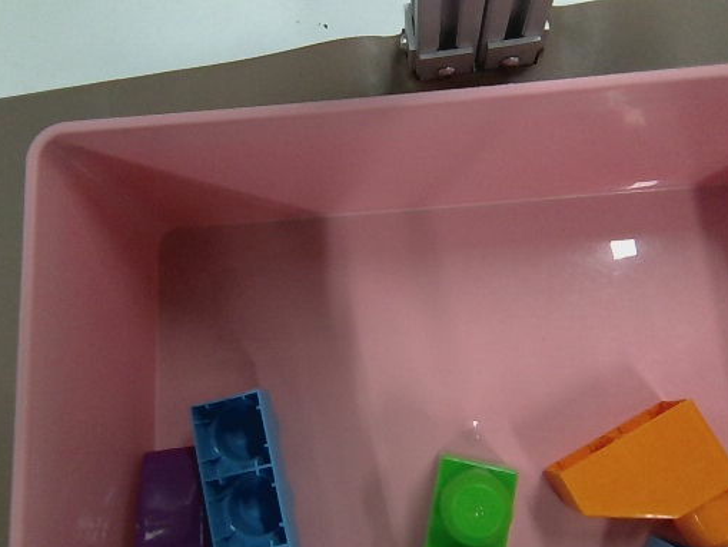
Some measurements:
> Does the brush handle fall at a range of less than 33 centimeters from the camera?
no brush handle in view
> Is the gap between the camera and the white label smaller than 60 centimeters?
not in frame
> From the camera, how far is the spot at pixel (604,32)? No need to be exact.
35 centimeters
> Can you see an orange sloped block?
yes
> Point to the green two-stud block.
(466,540)
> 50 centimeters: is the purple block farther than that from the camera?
no
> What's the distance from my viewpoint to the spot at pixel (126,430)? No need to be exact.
29 centimeters
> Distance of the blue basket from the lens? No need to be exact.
no blue basket in view
